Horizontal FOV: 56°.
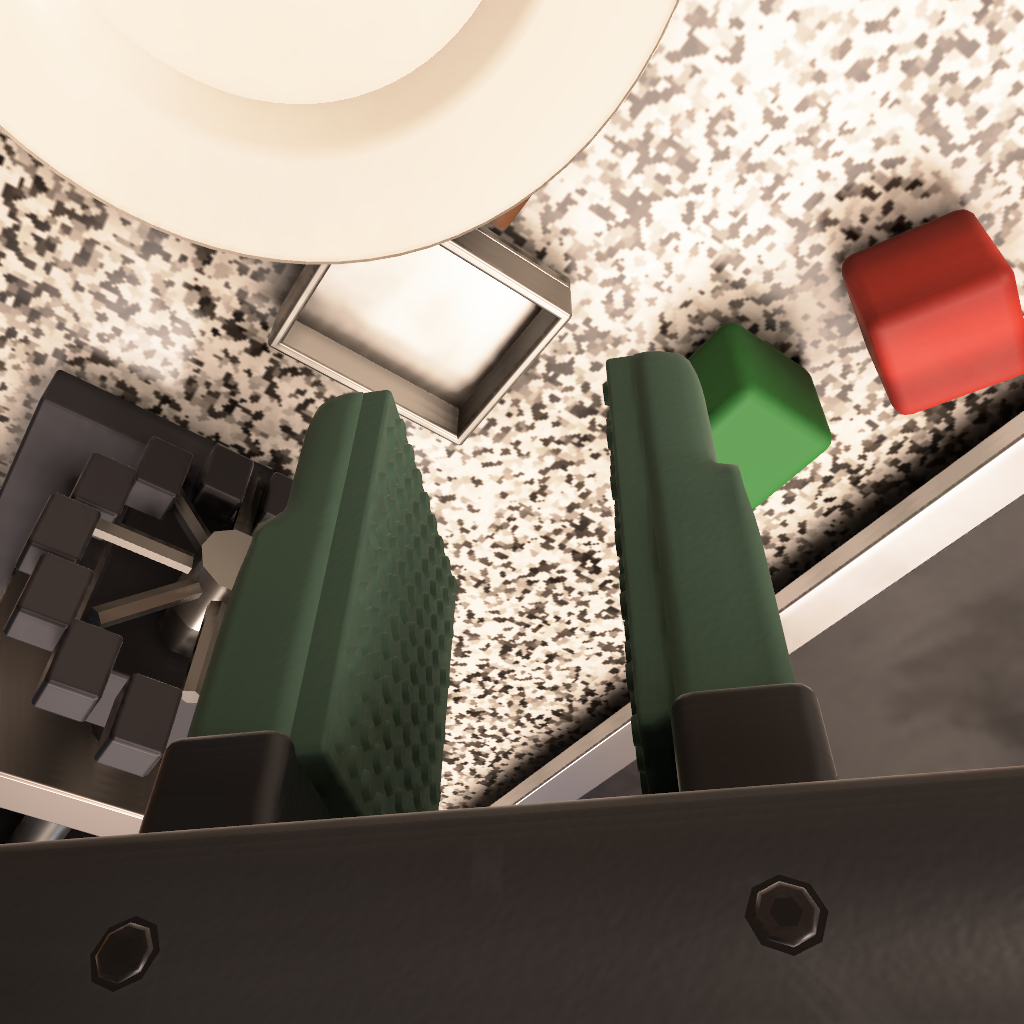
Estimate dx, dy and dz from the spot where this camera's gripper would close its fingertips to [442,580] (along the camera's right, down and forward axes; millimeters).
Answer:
(-11, 13, 2)

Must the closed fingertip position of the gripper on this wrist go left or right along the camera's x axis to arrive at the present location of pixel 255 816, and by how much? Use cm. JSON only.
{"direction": "left", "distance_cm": 2.2}

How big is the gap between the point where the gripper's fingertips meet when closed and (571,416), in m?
0.304

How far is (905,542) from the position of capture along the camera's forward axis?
1.458 ft

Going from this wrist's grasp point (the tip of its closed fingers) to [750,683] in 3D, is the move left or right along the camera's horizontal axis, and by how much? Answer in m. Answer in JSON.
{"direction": "right", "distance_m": 0.018}

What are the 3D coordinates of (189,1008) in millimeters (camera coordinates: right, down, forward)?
(-20, 31, 61)

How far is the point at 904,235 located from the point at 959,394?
6.3 cm

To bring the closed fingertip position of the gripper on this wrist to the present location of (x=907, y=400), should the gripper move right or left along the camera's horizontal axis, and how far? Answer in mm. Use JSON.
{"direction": "right", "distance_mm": 146}

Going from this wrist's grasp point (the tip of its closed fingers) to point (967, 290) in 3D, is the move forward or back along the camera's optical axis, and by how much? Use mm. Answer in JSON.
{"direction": "forward", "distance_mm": 199}

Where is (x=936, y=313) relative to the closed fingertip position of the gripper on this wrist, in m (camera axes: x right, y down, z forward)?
(0.145, -0.065, 0.204)

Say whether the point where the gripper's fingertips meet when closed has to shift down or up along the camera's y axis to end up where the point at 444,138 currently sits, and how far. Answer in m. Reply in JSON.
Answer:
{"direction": "up", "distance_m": 0.118}

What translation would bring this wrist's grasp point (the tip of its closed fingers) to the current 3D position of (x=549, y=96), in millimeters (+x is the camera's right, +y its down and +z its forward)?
(10, -126, 171)

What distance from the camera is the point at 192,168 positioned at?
33.0cm

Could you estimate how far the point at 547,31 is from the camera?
0.291m

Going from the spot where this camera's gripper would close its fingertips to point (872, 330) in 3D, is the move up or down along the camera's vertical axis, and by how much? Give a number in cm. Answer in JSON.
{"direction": "up", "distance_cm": 6.0}

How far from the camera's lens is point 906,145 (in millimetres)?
345

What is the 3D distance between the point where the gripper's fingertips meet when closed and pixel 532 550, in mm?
361

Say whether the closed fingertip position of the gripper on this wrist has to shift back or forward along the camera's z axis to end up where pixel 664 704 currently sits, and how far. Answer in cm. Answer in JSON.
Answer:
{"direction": "back", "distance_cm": 5.2}

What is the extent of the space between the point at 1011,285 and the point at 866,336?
5.2cm

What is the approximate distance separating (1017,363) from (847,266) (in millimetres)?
70
